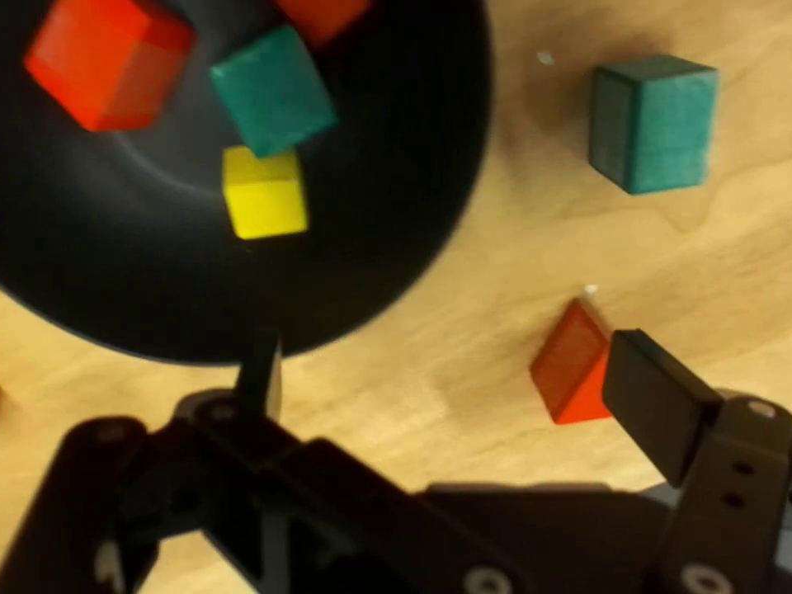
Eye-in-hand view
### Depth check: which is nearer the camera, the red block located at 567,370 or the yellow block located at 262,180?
the yellow block

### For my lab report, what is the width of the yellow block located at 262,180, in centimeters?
It's about 2.7 centimeters across.

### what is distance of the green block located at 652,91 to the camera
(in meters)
Close to 0.201 meters.

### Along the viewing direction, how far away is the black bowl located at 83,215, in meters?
0.235 meters or so.

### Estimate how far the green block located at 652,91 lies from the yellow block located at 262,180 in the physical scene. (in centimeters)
I'd say 13.3 centimeters.

